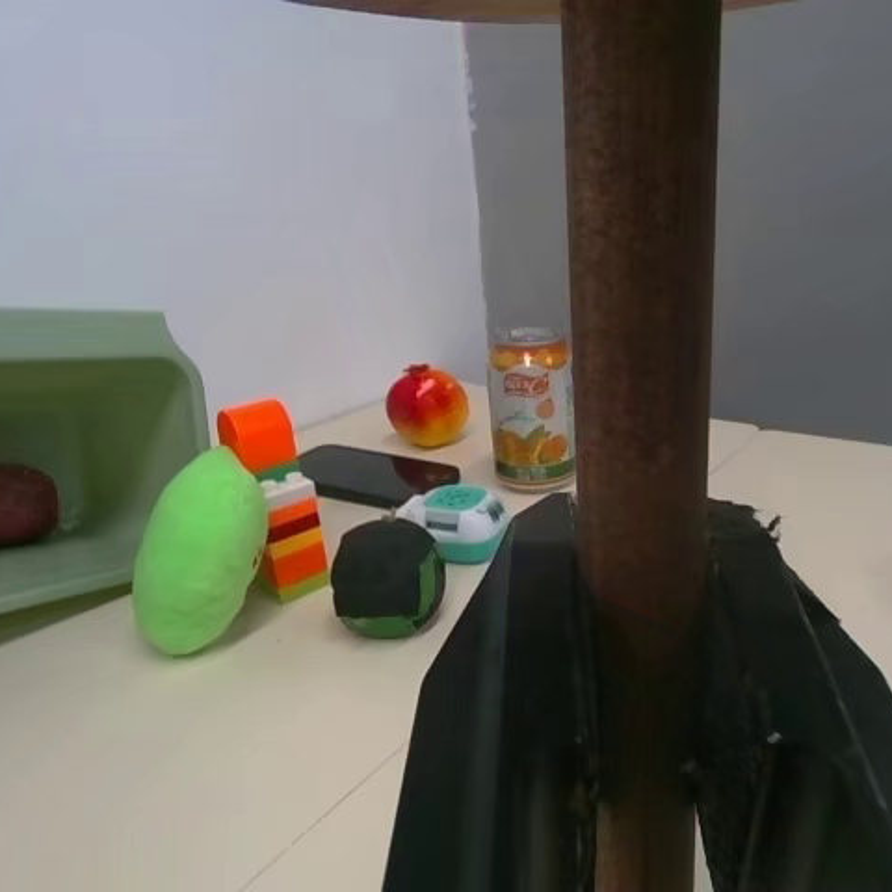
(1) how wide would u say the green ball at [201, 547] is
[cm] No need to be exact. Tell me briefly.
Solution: Around 6 cm across.
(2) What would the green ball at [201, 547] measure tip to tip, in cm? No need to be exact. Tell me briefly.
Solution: I make the green ball at [201, 547] about 10 cm.
